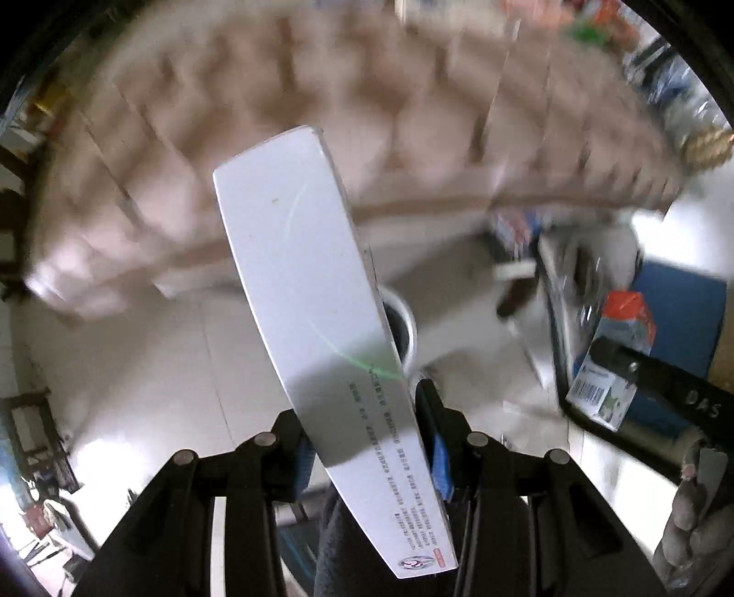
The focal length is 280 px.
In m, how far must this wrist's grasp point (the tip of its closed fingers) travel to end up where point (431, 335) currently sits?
0.77

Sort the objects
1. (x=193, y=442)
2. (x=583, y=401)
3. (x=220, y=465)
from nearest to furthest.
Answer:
1. (x=220, y=465)
2. (x=583, y=401)
3. (x=193, y=442)

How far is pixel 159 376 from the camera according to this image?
801 millimetres

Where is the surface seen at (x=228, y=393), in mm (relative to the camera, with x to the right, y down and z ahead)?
(-471, 280, 827)

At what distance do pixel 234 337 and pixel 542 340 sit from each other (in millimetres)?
1087

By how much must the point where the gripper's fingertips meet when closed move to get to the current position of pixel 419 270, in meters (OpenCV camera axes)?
(0.163, -0.159, 0.751)

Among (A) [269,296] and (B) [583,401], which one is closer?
(A) [269,296]

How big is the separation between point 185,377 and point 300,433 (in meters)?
0.98

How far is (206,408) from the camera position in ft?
2.68

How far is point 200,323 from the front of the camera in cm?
82.3

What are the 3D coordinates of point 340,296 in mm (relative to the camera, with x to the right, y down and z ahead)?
(-8, -4, 74)

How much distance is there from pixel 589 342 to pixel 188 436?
1263mm

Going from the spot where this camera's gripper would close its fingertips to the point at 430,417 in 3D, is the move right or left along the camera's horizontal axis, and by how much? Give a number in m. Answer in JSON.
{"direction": "right", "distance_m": 0.021}

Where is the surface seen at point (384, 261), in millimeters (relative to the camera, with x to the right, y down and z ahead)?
(50, -151, 871)

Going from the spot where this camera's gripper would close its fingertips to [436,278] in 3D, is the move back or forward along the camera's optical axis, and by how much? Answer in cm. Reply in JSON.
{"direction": "forward", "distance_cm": 75.5}

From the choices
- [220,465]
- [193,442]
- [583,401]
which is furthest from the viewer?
[193,442]

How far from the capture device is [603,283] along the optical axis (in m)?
0.45

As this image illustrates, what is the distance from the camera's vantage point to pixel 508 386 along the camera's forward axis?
0.90 meters

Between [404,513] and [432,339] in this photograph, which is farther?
[432,339]

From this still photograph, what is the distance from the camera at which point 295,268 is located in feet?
0.24

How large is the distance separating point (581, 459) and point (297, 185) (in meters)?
1.42

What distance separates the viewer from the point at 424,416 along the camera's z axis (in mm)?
92

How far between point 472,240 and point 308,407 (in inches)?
37.26

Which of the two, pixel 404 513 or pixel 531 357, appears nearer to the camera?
pixel 404 513

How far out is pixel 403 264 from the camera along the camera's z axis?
0.88 metres

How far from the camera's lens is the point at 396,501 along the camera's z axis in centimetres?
8.5

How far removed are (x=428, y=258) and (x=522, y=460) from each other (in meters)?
0.86
